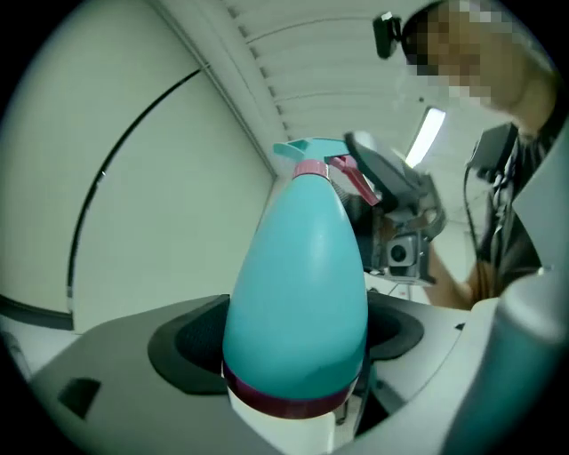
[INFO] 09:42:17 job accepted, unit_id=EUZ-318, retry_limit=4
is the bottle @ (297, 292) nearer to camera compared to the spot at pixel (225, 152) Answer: Yes.
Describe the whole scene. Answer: A teal spray bottle with a pink collar and trigger is held between the gripper's jaws in the middle of the view. A person with a blurred face, wearing something on their head, is at the upper right beside some camera-like equipment. A pale wall is on the left, and a white ceiling with a bright light is above.
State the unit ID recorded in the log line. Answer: EUZ-318
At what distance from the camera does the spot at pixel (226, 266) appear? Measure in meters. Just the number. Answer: 1.50
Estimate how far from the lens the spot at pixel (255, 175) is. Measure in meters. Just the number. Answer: 1.76
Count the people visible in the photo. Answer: One person
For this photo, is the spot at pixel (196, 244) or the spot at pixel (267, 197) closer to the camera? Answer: spot at pixel (196, 244)
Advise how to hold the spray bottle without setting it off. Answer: Grip the body, avoiding the trigger
